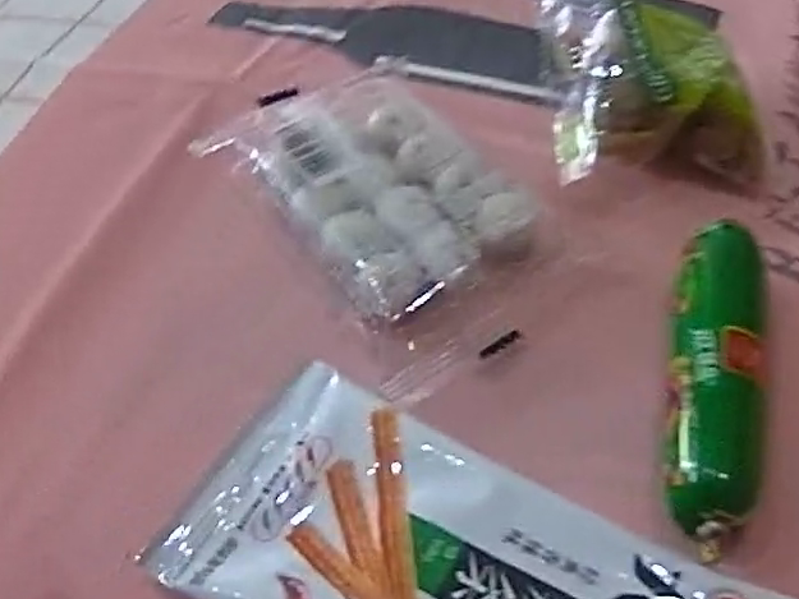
Q1. Which sideways nudge to the pink runner near 26,267 is the risky one with the green sausage near 715,371 nearby, right or left from the camera's view? Answer in JSON.
A1. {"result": "right"}

Q2. If the image is split into two equal columns numbered 0 and 1 from the right, which holds the green bag near 652,91, column 0 or column 1? Answer in JSON.
A2. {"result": "column 0"}

Q3. If a laser dot intended for the green sausage near 715,371 fell on the pink runner near 26,267, would the dot be off to the right or left of where it should be? Answer in JSON.
A3. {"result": "left"}

Q4. If someone accidentally deleted half the image and the part of the green bag near 652,91 survived, which half went, right or left? Answer in JSON.
A4. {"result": "left"}

